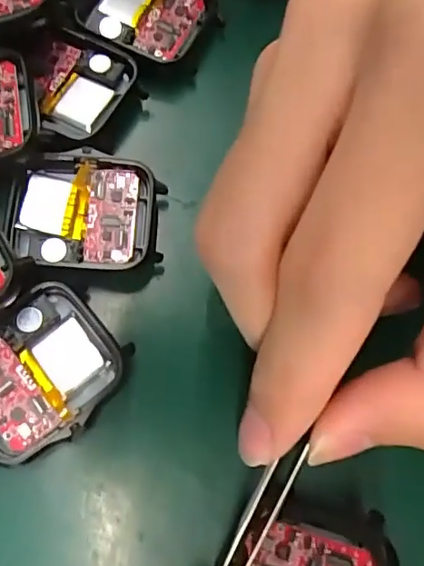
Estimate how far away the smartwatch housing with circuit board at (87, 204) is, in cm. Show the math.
Edges: (11, 193), (167, 193)
True size ≈ 4.6 cm
Apparent size = 167 − 11 = 156 px
Focal length ≈ 540 px
Depth = focal length × true size ÷ apparent size = 540 × 4.6 ÷ 156 = 15.9 cm
